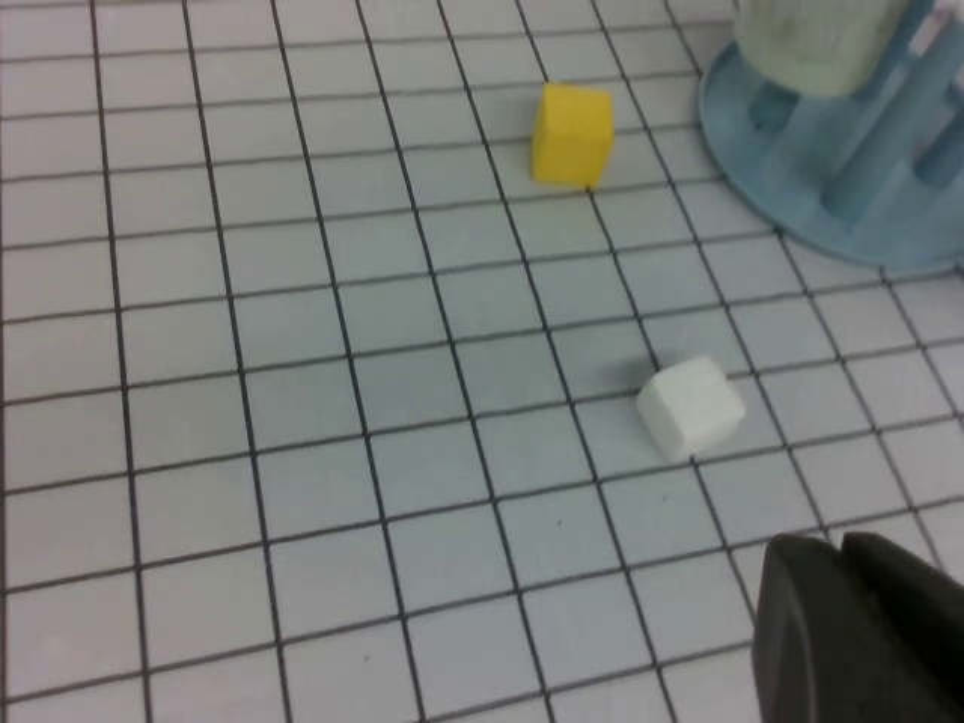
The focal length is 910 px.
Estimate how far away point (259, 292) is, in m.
0.467
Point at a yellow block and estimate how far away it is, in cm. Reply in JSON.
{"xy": [574, 121], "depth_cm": 52.2}
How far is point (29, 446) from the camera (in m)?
0.402
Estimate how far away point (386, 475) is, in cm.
42.6
